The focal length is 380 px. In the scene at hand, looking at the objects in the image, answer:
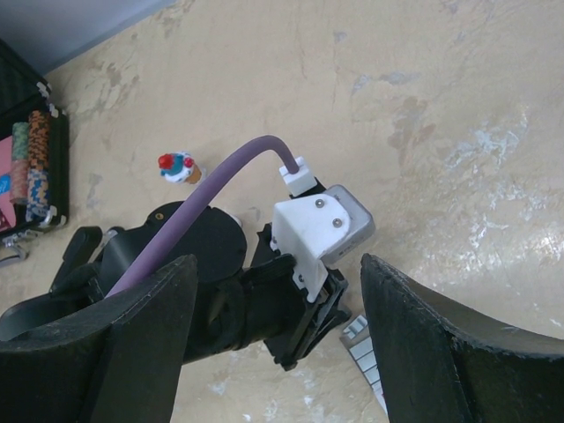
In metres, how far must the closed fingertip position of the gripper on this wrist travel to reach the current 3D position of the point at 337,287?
0.136

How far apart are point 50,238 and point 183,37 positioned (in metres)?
0.383

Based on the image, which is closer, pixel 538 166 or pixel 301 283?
pixel 301 283

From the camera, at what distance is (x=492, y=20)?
1.267ft

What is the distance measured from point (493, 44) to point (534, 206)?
16.8 cm

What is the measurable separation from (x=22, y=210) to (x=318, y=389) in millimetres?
557

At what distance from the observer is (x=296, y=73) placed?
1.551ft

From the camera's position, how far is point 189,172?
45.8 cm

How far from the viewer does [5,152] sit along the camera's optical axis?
66.3cm

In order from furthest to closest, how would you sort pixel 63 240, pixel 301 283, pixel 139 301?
pixel 63 240 → pixel 301 283 → pixel 139 301

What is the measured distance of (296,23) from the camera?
487 mm

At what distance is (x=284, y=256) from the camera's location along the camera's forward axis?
0.273 metres

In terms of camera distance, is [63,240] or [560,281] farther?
[63,240]

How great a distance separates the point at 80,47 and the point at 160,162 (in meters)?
0.412

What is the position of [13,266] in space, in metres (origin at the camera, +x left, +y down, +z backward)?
(0.459, 0.094, -0.643)

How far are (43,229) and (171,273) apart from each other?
0.581m

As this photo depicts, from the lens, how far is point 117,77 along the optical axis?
61.6 cm

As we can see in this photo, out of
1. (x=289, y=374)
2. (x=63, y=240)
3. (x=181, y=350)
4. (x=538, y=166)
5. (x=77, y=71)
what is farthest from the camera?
(x=77, y=71)

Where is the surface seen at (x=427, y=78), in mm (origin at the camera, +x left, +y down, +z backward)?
(-153, -139, -403)

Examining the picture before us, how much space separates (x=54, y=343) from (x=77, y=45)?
77.0 cm

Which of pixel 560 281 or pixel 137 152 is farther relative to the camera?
pixel 137 152

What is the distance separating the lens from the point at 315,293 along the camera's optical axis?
260mm

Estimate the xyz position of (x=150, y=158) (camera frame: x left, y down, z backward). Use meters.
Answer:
(0.191, -0.077, -0.552)

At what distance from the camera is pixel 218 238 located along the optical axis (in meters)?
0.209

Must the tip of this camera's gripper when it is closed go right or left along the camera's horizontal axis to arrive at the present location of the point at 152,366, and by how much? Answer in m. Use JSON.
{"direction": "left", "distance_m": 0.031}

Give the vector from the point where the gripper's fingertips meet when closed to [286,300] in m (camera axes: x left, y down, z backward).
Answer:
(-0.006, 0.037, -0.133)

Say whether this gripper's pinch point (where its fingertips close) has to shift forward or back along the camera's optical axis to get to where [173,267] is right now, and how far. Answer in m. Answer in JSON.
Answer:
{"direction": "back", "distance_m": 0.025}
